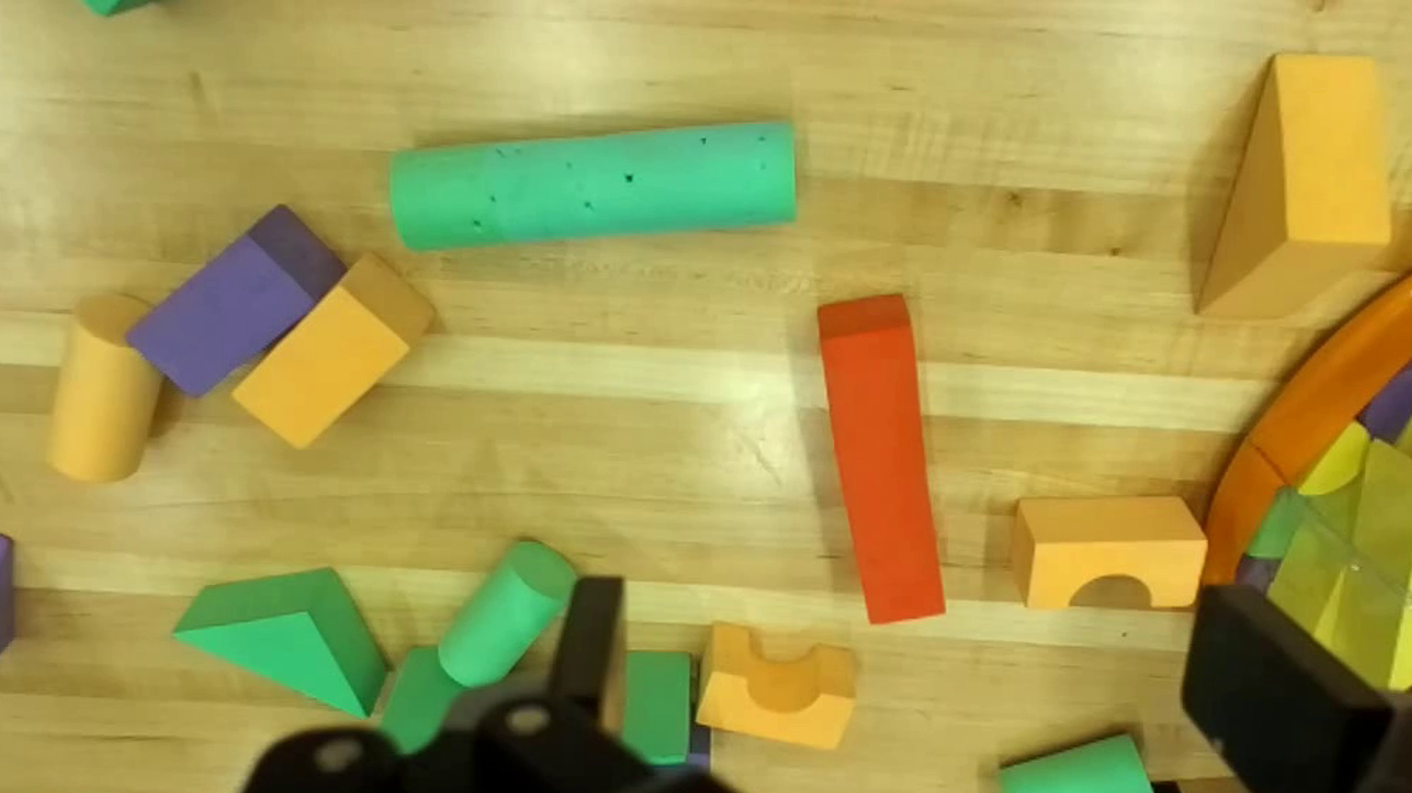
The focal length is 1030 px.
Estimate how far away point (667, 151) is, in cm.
37.9
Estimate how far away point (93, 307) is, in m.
0.44
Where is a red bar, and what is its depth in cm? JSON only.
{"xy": [885, 466], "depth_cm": 43.9}
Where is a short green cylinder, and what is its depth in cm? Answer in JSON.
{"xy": [1079, 785], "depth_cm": 57.3}
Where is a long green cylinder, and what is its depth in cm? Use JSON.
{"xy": [592, 183], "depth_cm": 38.3}
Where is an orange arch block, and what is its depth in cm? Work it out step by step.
Position in the image: (784, 692)
Endpoints: (702, 672), (854, 702)
Span in pixels = √((854 - 702)² + (702 - 672)²) = 155 px
Physical span ≈ 7.6 cm
Distance from the camera = focal length · physical span / span in pixels = 1030 · 7.6 / 155 = 50.5 cm
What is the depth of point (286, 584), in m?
0.52
